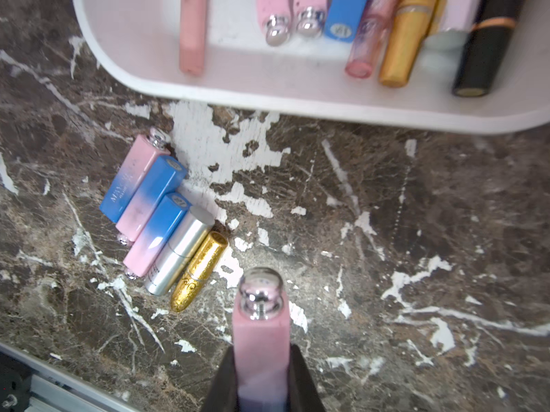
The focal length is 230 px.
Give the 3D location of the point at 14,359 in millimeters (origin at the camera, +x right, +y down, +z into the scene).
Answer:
(-299, 164, 244)

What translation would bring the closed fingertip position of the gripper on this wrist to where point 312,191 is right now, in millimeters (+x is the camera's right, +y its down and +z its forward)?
(34, -61, 82)

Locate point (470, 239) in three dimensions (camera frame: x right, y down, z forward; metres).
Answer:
(0.134, 0.021, 0.169)

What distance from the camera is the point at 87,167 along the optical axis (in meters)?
0.198

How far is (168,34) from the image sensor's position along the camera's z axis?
0.167 m

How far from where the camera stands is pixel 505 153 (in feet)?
0.522

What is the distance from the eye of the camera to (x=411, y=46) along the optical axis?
0.456 feet

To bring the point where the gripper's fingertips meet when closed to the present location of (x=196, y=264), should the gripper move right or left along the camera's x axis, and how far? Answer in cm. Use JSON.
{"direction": "left", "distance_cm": 5.6}

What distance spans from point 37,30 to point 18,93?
0.055 m

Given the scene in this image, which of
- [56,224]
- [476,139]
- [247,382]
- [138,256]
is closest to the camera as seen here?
[247,382]

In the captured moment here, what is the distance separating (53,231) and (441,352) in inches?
13.95

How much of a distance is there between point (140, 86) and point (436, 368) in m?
0.268

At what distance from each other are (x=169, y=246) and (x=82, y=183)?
0.359ft

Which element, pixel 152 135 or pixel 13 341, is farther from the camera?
pixel 13 341

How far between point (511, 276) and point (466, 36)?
148 mm

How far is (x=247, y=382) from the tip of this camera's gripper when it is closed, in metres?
0.017

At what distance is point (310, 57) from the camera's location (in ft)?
0.525

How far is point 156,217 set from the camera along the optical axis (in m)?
0.175

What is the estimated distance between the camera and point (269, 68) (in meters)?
0.164

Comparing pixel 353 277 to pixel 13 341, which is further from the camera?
pixel 13 341

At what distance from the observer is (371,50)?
145 millimetres

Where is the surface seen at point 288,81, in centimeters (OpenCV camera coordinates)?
(0.9, -8.2, 16.3)

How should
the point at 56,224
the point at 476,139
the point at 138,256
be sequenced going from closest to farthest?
the point at 476,139 < the point at 138,256 < the point at 56,224

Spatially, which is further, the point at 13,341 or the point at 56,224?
the point at 13,341

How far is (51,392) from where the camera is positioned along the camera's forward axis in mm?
244

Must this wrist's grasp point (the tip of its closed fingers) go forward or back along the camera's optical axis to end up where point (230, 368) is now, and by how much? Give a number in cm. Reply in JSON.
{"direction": "back", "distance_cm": 2.0}

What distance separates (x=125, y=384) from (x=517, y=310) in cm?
34.4
